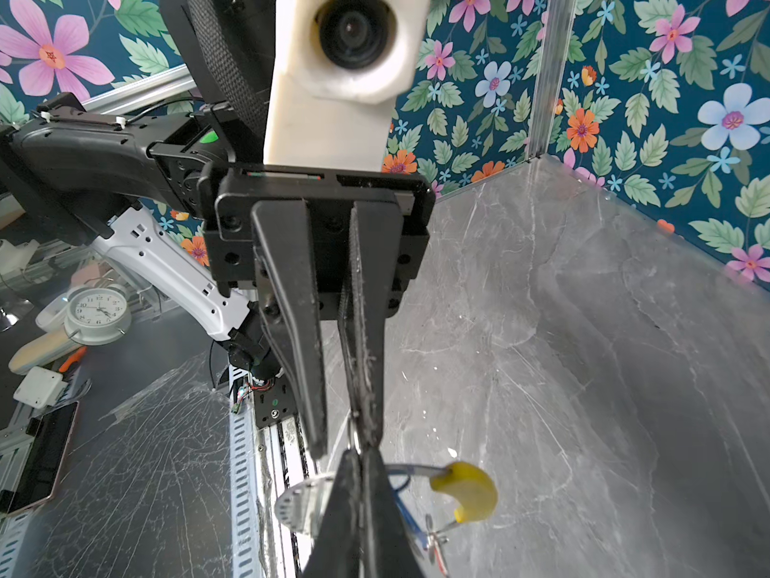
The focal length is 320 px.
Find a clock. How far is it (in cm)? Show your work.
Pixel: (96, 312)
Endpoints: (93, 288), (100, 345)
Apparent size = sqrt((100 - 93)**2 + (345 - 288)**2) = 57 px
True size ~ 11.8 cm
Depth = focal length * true size / apparent size = 320 * 11.8 / 57 = 66.2 cm
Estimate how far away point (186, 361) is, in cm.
64.0
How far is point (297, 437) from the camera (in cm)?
50.3
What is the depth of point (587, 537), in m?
0.363
